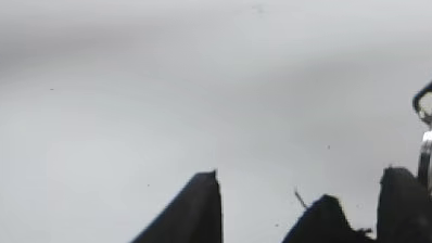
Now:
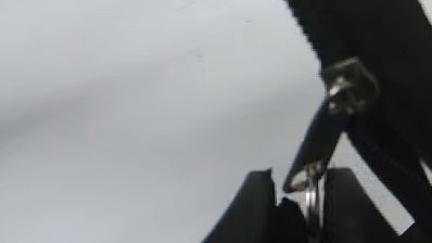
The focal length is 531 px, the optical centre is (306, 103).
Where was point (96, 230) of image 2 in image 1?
[141, 157]
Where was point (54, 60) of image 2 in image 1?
out of view
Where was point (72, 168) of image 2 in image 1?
[126, 94]
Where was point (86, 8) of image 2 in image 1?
out of view
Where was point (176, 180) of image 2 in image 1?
[224, 126]
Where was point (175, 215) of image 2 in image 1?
[218, 158]
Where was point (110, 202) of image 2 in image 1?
[158, 134]
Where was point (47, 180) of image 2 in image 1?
[100, 101]
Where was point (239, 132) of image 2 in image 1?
[292, 93]
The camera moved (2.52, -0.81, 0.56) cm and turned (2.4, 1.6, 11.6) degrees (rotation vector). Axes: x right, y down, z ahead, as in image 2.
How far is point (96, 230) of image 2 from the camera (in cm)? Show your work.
Match in image 1: (141, 157)
Lens distortion: small
With the camera's turn undone = (141, 157) rotated by (-2.4, -1.6, -11.6) degrees = (140, 214)
Disparity in x = 140 − 96 = 44 px
Pixels from centre = 140 − 306 = -166 px
Depth = (focal length × move right − pixels from centre × move ahead) / disparity = (531 × 2.52 − (-166) × 0.56) / 44 = (1338.12 − (-92.96)) / 44 = 1431.08 / 44 = 32.5 cm
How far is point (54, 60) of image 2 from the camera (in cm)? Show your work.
Match in image 1: out of view, so can't triangulate
Depth by eye ≈ 41.1 cm
